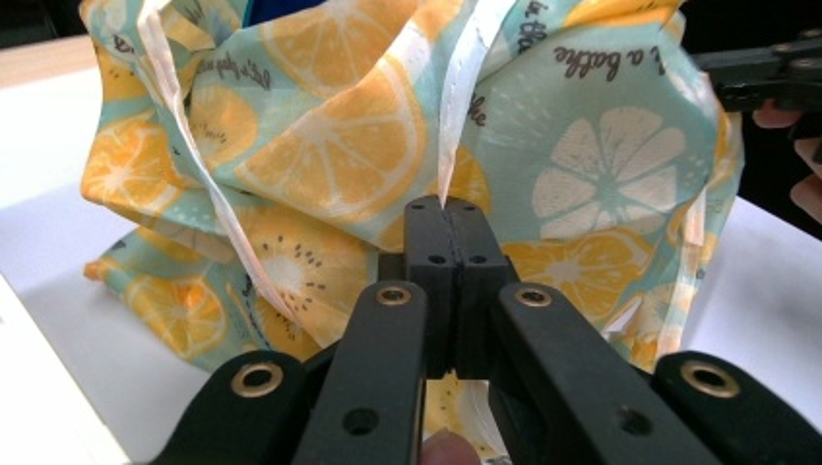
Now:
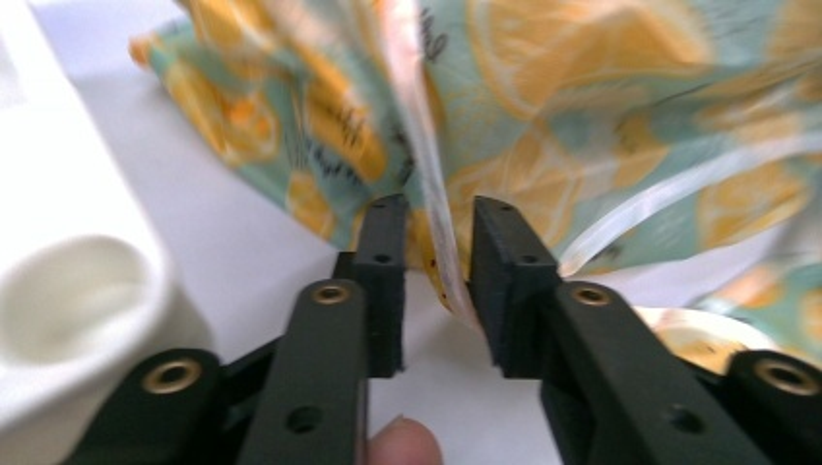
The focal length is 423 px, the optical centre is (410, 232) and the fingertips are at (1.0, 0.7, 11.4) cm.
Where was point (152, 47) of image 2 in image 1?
[107, 268]
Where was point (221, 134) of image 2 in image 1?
[183, 330]
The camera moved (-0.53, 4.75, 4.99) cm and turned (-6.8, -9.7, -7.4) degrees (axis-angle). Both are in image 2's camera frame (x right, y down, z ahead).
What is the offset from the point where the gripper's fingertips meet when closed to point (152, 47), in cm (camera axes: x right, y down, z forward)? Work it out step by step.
Match in image 1: (107, 268)
Lens distortion: small
With the camera's turn undone = (107, 268) rotated by (6.8, 9.7, 7.4) degrees = (205, 185)
Disparity in y = 185 − 47 = 138 px
Pixels from centre = 185 − 232 = -47 px
Depth = (focal length × move down − pixels from centre × move ahead) / disparity = (423 × 4.75 − (-47) × 4.99) / 138 = (2009.25 − (-234.53)) / 138 = 2243.78 / 138 = 16.3 cm
Right of the camera ≈ -10.1 cm
Down from the camera ≈ -7.2 cm
From the fingertips = (right, down, depth) − fingertips = (-10.1, -7.2, 16.3) − (1.0, 0.7, 11.4) = (-11.1, -7.9, 4.9) cm
Between the fingers? no
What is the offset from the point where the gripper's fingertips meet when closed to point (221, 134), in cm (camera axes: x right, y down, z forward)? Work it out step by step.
Match in image 1: (183, 330)
Lens distortion: small
With the camera's turn undone = (183, 330) rotated by (6.8, 9.7, 7.4) degrees = (264, 250)
Disparity in y = 250 − 134 = 116 px
Pixels from centre = 250 − 232 = 18 px
Depth = (focal length × move down − pixels from centre × move ahead) / disparity = (423 × 4.75 − 18 × 4.99) / 116 = (2009.25 − 89.82) / 116 = 1919.43 / 116 = 16.5 cm
Right of the camera = (x − centre x) × depth / focal length = (221 − 410) × 16.5 / 423 = -7.4 cm
Down from the camera = (y − centre y) × depth / focal length = (134 − 232) × 16.5 / 423 = -3.8 cm
From the fingertips = (right, down, depth) − fingertips = (-7.4, -3.8, 16.5) − (1.0, 0.7, 11.4) = (-8.4, -4.5, 5.1) cm
Between the fingers? no
